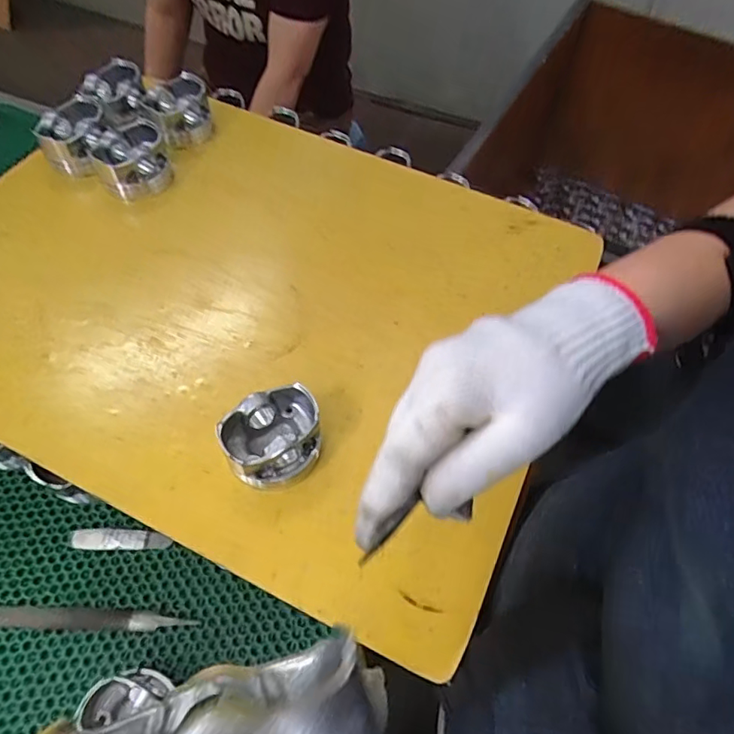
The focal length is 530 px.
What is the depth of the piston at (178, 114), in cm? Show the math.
Endpoints: (177, 75), (198, 144)
Real span ≈ 9.0 cm
Apparent span = √((198 − 177)² + (144 − 75)²) = 72 px
Distance = focal length × real span / apparent span = 530 × 9.0 / 72 = 66.2 cm
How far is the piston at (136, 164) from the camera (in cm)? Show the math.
Endpoints: (120, 127), (143, 196)
Real span ≈ 8.6 cm
Apparent span = √((143 − 120)² + (196 − 127)²) = 73 px
Distance = focal length × real span / apparent span = 530 × 8.6 / 73 = 62.4 cm
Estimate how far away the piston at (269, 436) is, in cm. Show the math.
Endpoints: (216, 435), (322, 436)
Real span ≈ 8.9 cm
Apparent span = √((322 − 216)² + (436 − 435)²) = 106 px
Distance = focal length × real span / apparent span = 530 × 8.9 / 106 = 44.5 cm
